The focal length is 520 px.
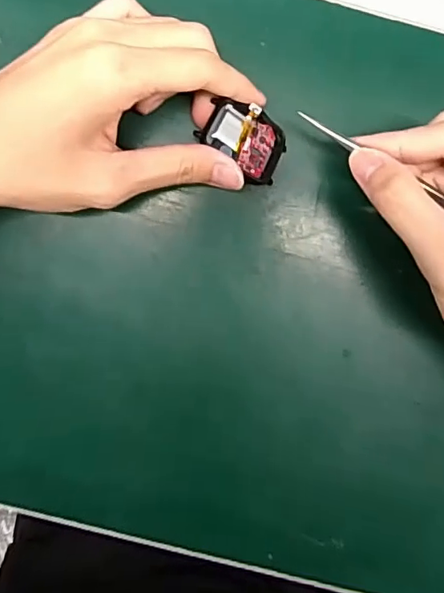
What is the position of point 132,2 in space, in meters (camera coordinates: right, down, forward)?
(-0.048, -0.155, 0.244)

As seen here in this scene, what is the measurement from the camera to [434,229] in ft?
0.706

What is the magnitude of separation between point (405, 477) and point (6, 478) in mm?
206

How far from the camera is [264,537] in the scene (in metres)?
0.313

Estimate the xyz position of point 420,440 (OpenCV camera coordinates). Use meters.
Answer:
(0.105, 0.066, 0.307)

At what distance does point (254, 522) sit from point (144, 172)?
0.188 metres

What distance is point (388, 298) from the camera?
29.4 cm

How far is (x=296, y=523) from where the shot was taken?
0.313 m

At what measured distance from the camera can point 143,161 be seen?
23.7 cm

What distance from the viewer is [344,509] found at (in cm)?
31.2

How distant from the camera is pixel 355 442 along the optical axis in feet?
1.011

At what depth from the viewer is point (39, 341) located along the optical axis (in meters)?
0.309

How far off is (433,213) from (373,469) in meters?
0.151

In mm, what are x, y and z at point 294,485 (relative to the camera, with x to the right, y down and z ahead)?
(39, 87, 312)

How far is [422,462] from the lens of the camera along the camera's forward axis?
311 millimetres

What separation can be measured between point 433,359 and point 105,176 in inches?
7.63
